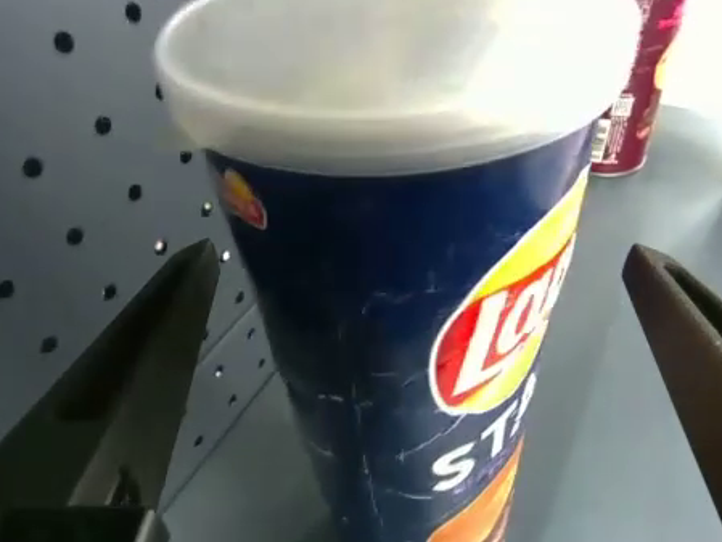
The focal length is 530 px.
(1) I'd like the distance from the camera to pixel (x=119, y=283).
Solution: 18.7 centimeters.
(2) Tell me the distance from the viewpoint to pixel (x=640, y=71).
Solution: 32.7 centimeters.
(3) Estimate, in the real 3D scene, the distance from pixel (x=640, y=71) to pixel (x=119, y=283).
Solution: 32.5 centimeters.
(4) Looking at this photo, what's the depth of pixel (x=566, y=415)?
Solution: 24.7 centimeters.
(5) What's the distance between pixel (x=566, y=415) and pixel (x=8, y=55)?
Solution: 25.2 centimeters.
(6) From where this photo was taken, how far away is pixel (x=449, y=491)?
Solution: 11.9 centimeters.
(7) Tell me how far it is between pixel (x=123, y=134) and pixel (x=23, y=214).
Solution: 3.9 centimeters.
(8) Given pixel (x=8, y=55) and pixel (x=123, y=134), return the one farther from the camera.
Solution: Pixel (x=123, y=134).
